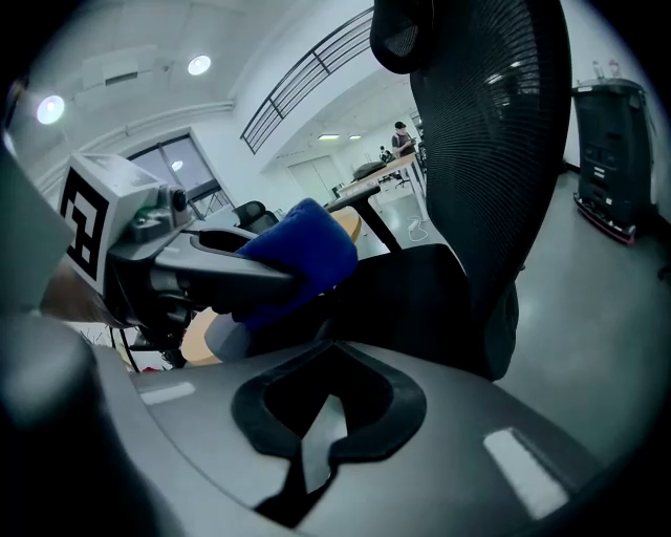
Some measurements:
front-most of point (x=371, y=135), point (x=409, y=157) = point (x=409, y=157)
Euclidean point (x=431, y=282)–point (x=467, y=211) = 10.3 inches
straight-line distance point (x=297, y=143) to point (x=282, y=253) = 196.9 inches
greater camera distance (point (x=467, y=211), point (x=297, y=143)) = point (x=297, y=143)
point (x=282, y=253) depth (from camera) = 4.3 inches
